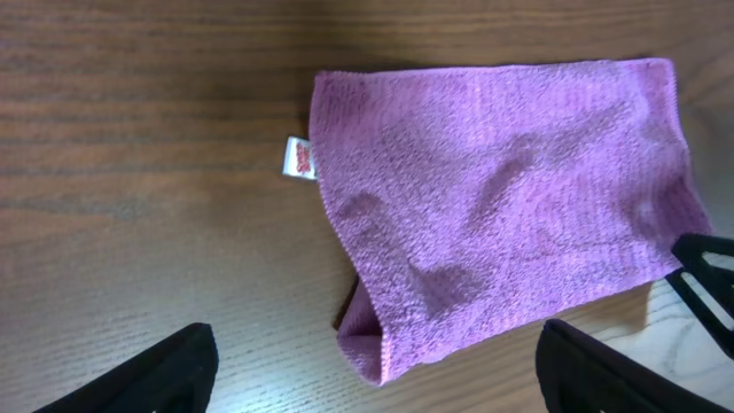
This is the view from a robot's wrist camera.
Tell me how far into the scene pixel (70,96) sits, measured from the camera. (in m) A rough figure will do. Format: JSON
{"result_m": 0.17}
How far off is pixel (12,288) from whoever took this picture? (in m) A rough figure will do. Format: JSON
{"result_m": 0.16}
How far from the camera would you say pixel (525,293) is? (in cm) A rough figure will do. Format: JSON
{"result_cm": 24}
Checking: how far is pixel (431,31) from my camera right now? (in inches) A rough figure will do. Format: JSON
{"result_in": 9}
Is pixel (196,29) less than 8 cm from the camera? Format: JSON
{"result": false}
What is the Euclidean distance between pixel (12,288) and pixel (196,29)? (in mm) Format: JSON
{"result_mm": 144}
